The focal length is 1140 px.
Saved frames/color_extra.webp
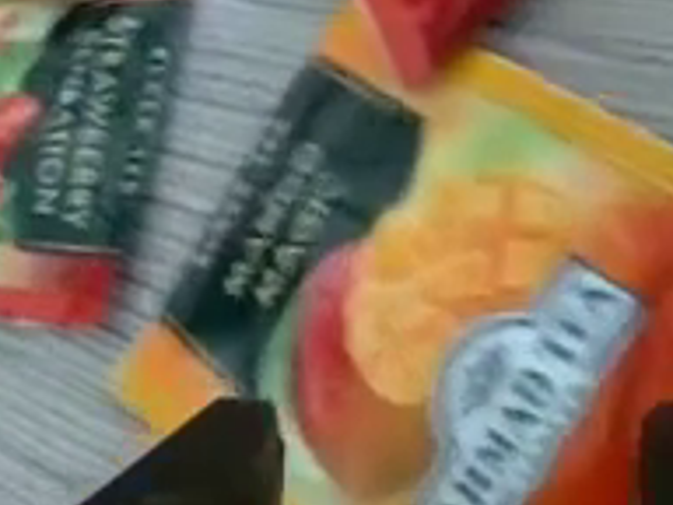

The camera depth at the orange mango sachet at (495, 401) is 0.12 meters.
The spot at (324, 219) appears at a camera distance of 0.15 meters.
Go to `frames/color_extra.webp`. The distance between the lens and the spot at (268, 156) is 0.15 meters.
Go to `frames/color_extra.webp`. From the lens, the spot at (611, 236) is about 0.12 meters away.
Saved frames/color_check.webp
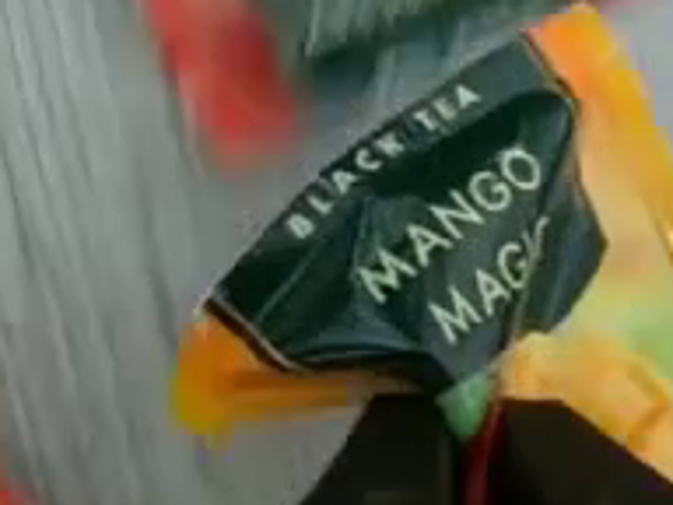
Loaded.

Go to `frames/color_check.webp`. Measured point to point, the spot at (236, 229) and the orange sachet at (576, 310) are 0.04 meters apart.
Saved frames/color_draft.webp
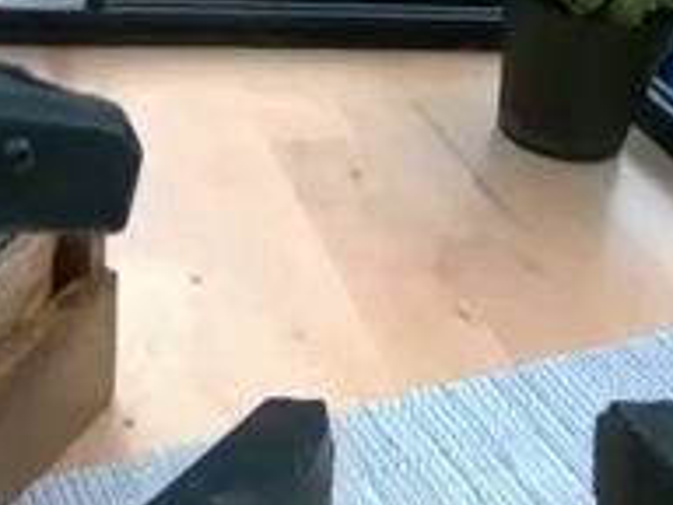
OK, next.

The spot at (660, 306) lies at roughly 0.45 meters from the camera.
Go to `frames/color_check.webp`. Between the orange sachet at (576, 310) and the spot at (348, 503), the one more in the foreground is the spot at (348, 503).
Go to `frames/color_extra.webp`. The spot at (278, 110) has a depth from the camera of 0.16 meters.
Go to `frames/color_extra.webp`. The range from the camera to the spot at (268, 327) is 0.15 meters.
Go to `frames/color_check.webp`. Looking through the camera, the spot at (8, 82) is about 0.13 meters away.
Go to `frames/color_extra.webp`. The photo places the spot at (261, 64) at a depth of 0.16 meters.
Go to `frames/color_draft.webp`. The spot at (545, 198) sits 0.52 meters from the camera.
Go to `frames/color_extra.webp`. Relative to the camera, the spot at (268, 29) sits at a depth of 0.16 meters.
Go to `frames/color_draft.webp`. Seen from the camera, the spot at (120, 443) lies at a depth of 0.34 meters.
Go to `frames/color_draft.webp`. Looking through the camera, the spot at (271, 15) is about 0.62 meters away.
